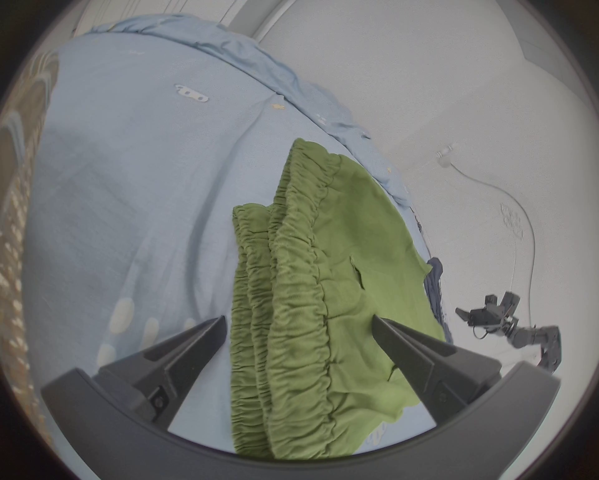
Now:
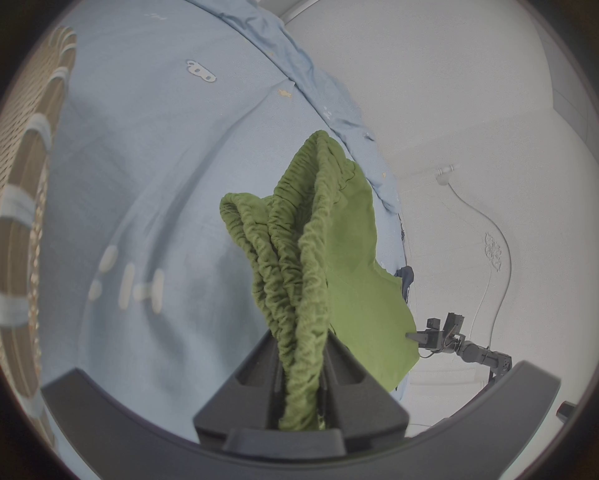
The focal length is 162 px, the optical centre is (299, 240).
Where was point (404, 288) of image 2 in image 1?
[436, 281]
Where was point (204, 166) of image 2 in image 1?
[215, 182]
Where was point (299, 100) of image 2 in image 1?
[292, 112]
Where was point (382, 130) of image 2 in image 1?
[373, 129]
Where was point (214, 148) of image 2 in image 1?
[222, 163]
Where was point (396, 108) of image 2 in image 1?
[381, 104]
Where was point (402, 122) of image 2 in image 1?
[391, 116]
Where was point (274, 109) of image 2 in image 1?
[272, 121]
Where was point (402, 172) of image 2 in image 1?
[403, 165]
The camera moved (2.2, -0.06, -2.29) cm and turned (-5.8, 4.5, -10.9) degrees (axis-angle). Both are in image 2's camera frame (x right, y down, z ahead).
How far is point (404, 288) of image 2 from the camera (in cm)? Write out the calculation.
Match in image 1: (436, 281)
Lens distortion: too large to triangulate
Depth by eye ≈ 58.4 cm
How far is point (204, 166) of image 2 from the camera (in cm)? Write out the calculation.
Match in image 1: (215, 182)
Lens distortion: too large to triangulate
Depth by eye ≈ 12.3 cm
